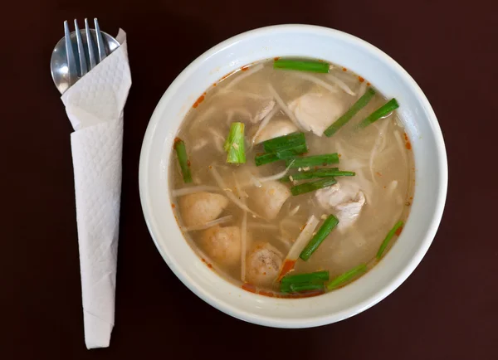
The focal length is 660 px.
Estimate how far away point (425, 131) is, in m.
0.380
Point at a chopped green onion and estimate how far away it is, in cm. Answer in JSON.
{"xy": [318, 174], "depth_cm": 39.5}
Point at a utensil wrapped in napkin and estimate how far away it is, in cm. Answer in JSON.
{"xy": [99, 183], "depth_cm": 39.2}
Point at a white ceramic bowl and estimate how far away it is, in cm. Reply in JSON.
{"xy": [336, 55], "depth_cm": 39.6}
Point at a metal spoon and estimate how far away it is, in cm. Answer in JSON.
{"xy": [90, 48], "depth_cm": 39.9}
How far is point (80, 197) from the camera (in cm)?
39.1
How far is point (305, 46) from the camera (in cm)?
39.6
